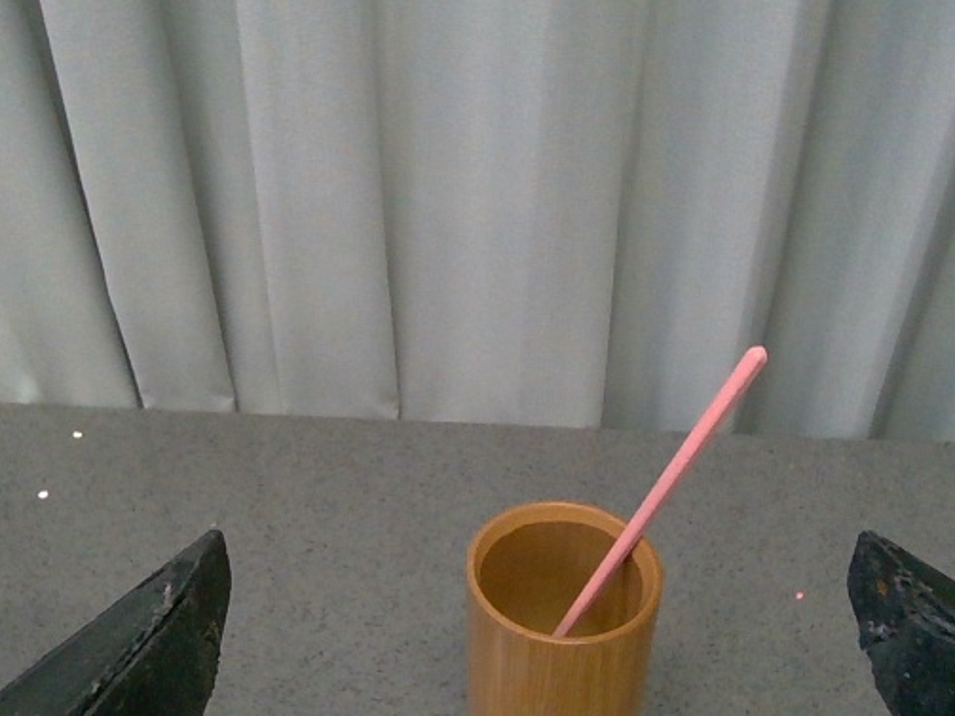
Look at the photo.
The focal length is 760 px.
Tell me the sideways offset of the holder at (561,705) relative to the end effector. right by 1.2 inches
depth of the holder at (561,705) 11.8 inches
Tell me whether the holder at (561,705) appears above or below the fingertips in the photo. below
